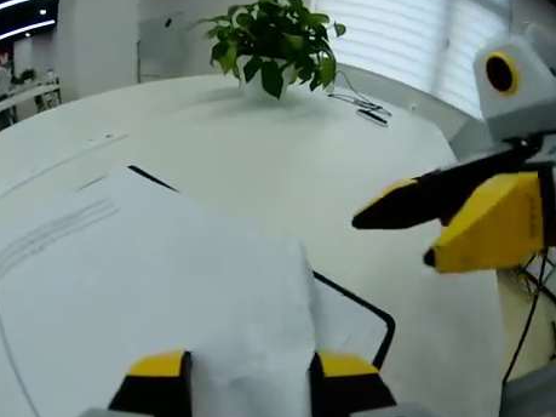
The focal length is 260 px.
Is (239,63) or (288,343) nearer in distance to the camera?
(288,343)

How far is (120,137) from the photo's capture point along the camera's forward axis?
35.4cm

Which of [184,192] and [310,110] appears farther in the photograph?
[310,110]

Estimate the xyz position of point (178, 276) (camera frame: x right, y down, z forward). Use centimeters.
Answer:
(-6.3, 4.3, 15.1)

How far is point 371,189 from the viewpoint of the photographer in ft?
1.057

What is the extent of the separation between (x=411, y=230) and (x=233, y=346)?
231mm

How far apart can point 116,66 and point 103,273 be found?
2905mm

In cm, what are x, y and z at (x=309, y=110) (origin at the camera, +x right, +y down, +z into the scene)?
(9.0, -26.8, 66.4)

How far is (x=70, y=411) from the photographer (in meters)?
0.062

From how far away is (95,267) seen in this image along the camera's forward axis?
0.460ft

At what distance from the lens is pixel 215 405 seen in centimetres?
9.0

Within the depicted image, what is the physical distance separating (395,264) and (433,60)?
221.9 centimetres

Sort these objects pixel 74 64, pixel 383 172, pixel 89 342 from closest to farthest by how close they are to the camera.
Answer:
pixel 89 342, pixel 383 172, pixel 74 64

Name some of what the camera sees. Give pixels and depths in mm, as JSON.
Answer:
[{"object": "page", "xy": [162, 297], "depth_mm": 136}]

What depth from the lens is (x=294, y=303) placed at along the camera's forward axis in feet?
0.483

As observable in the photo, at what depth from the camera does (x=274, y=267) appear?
6.79 inches

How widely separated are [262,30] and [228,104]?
0.767 feet

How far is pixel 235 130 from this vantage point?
0.426 m
